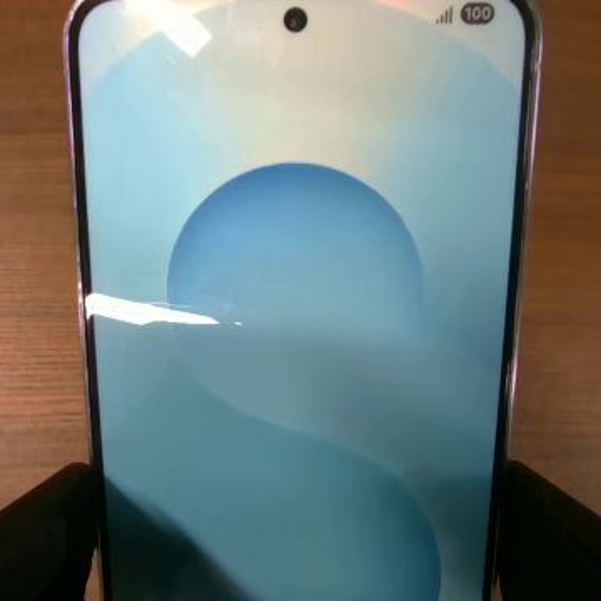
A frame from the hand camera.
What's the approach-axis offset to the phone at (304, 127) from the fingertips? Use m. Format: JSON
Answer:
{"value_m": 0.014}
